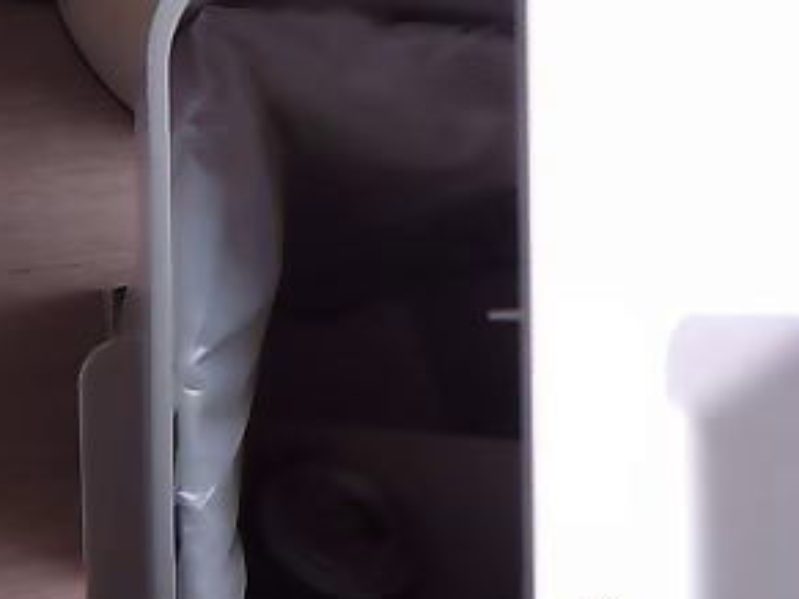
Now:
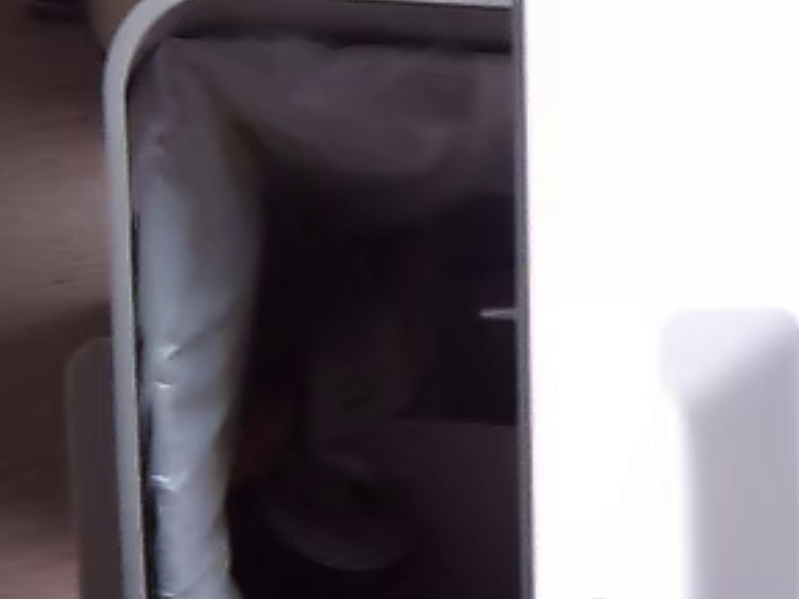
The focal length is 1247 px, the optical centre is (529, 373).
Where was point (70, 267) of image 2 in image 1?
[25, 258]
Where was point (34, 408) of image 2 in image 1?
out of view
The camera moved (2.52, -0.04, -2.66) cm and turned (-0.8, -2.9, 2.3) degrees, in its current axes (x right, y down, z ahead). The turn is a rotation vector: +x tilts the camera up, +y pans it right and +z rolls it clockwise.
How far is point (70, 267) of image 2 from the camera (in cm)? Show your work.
Match in image 1: (25, 258)
Lens distortion: small
Corrected for the turn = (25, 258) rotated by (0.8, 2.9, -2.3) degrees = (92, 261)
Disparity in x = 92 - 70 = 22 px
Pixels from centre = 92 - 529 = -437 px
Depth = (focal length * move right - pixels from centre * move ahead) / disparity = (1247 * 2.52 - (-437) * (-2.66)) / 22 = (3142.44 - 1162.42) / 22 = 1980.02 / 22 = 90.0 cm
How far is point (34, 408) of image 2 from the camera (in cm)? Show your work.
Match in image 1: out of view, so can't triangulate
Estimated depth ~ 89.3 cm
